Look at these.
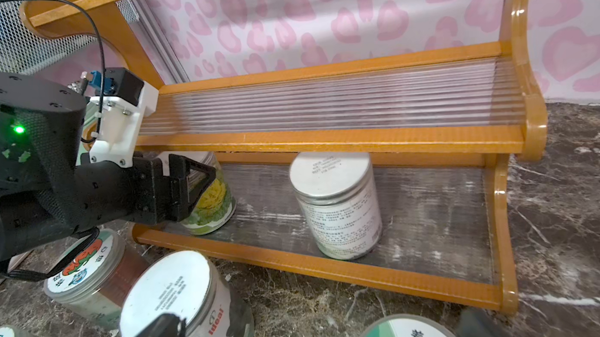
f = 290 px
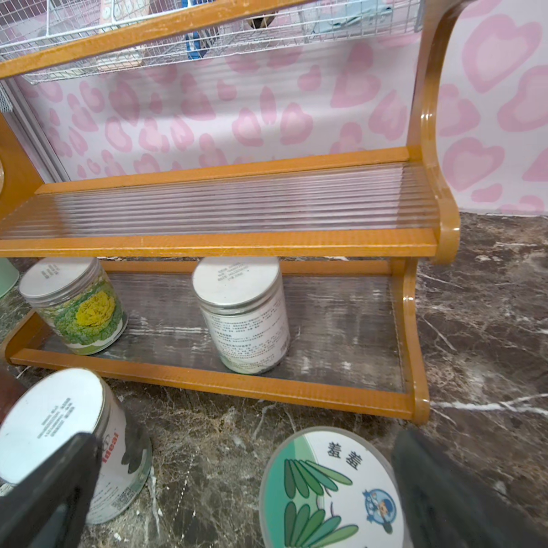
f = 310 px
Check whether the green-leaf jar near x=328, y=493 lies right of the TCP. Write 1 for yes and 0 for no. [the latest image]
1

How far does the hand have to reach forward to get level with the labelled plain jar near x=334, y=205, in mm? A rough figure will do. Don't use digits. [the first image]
one hundred sixty-eight millimetres

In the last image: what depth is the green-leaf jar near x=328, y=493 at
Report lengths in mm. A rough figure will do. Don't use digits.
one hundred eighty-one millimetres

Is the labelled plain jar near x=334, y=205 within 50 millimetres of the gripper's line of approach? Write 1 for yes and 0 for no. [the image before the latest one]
0

